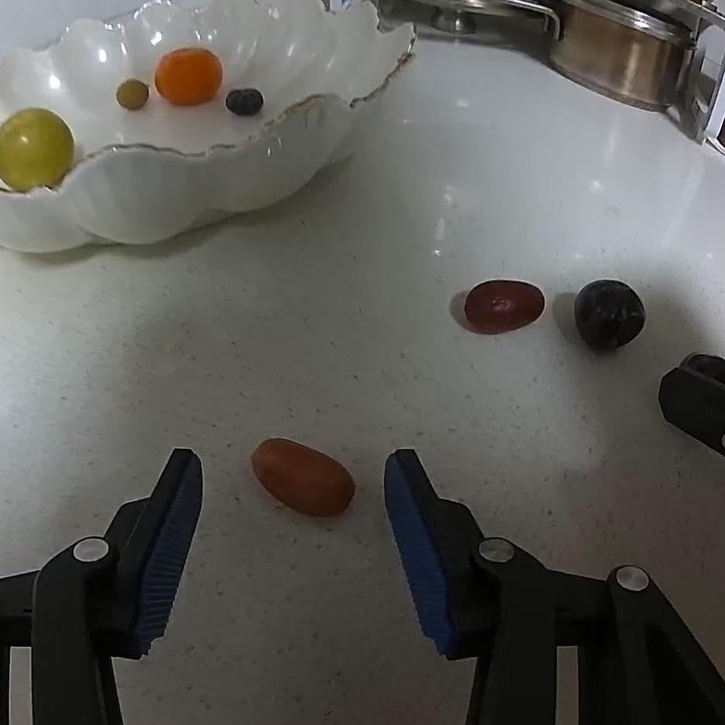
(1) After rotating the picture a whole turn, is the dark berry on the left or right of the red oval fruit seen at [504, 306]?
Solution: Left
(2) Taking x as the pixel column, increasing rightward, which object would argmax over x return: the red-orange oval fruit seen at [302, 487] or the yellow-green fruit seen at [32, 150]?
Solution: The red-orange oval fruit
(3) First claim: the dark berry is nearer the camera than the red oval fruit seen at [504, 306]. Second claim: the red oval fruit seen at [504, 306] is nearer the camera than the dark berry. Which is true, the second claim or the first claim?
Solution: The second claim
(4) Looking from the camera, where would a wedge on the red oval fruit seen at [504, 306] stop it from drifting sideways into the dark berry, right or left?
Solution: Left
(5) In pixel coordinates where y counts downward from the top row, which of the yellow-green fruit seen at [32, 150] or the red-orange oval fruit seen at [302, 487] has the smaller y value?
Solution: The yellow-green fruit
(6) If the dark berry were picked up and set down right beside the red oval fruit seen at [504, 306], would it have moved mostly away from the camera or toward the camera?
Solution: Toward the camera
